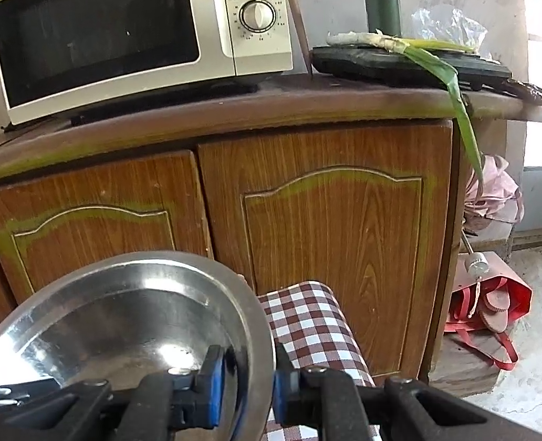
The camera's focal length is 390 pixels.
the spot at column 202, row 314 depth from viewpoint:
7 in
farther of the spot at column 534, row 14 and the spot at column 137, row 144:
The spot at column 534, row 14
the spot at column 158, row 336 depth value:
7 in
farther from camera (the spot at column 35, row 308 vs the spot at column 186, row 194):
The spot at column 186, row 194
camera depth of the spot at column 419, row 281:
24 in
